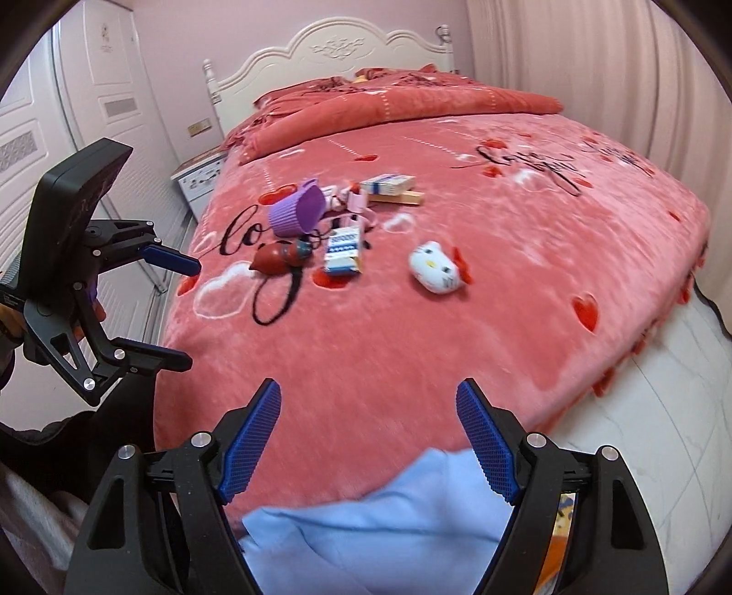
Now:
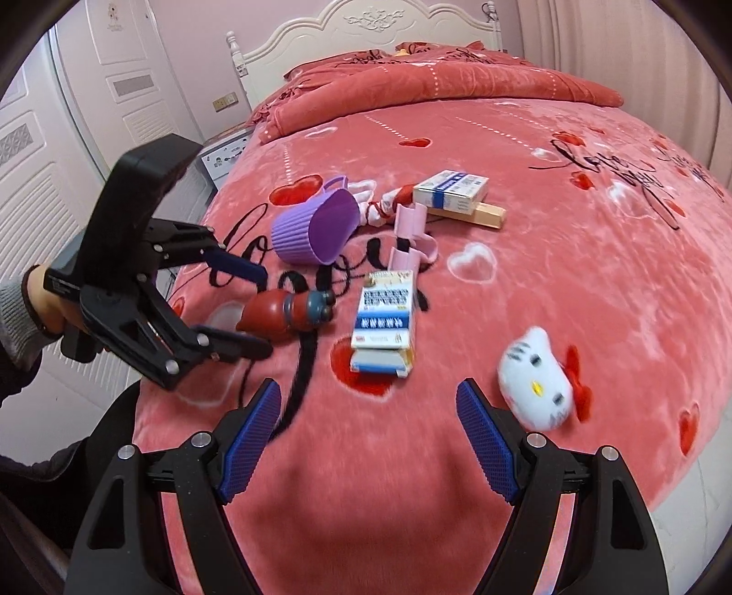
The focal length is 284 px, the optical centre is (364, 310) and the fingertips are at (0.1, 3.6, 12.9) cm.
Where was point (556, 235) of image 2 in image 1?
[459, 205]
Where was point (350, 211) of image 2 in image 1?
[320, 201]
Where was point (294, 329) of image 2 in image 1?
[288, 264]
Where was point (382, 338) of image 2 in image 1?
[342, 254]
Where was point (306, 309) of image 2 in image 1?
[296, 250]
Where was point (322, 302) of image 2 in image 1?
[306, 246]
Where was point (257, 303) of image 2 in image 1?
[264, 252]
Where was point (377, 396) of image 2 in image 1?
[341, 288]
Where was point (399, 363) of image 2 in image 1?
[352, 264]
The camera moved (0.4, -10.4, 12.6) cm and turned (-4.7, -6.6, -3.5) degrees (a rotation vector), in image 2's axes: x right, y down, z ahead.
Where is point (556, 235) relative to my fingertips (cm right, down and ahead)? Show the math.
Same point in image 1: (459, 205)
Lens distortion: significant, but it mostly cancels in the depth
Corrected for the turn = (459, 205) rotated by (4.7, 6.6, 3.5) degrees = (509, 179)
Shift in y = 179 - 235 = -56 px
Pixels from centre = 179 - 310 = -131 px
Depth = (focal length × move down - pixels from centre × move ahead) / shift = (284 × (-10.4) - (-131) × 12.6) / (-56) = (-2953.6 - (-1650.6)) / (-56) = -1303 / (-56) = 23.3 cm
Right of the camera ≈ 19.5 cm
Down from the camera ≈ -7.6 cm
Offset = (right, down, depth) - fingertips = (19.5, -7.6, 23.3) - (0.1, 3.6, 12.9) = (19.4, -11.2, 10.4) cm
Between the fingers? no
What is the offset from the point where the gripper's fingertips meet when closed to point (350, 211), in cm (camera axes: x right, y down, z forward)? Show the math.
Same point in image 1: (320, 201)
Lens distortion: too large to triangulate
Estimated depth ≈ 26.8 cm
Right of the camera ≈ -1.4 cm
Down from the camera ≈ -9.8 cm
Offset = (right, down, depth) - fingertips = (-1.4, -9.8, 26.8) - (0.1, 3.6, 12.9) = (-1.5, -13.4, 13.9) cm
Between the fingers? no
